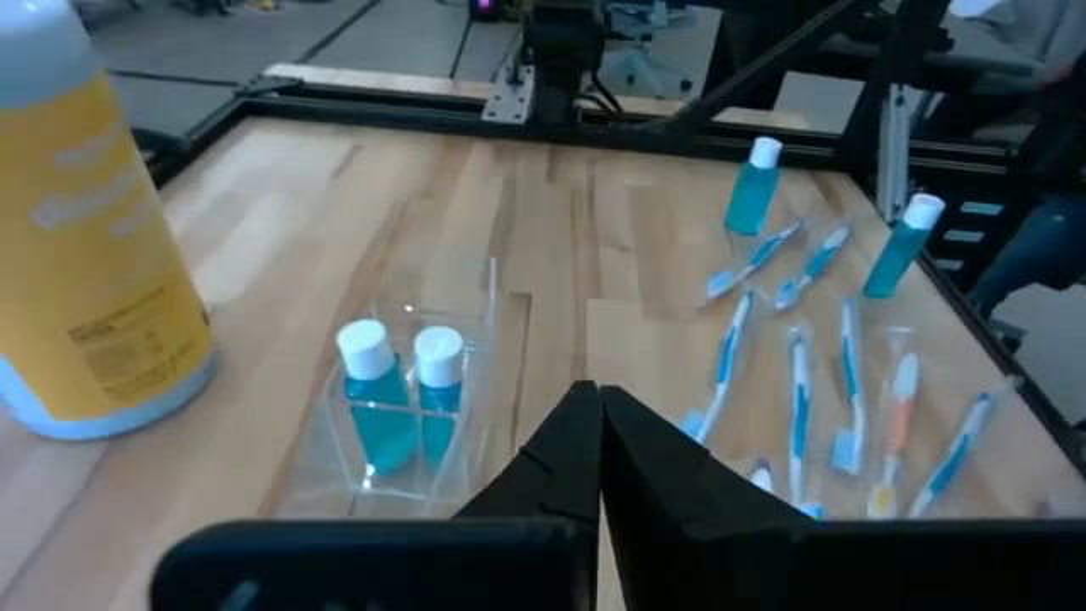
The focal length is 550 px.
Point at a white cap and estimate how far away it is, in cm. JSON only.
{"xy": [438, 341], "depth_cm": 26.0}
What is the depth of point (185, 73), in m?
2.776
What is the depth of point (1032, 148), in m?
0.663
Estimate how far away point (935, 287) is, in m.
0.491
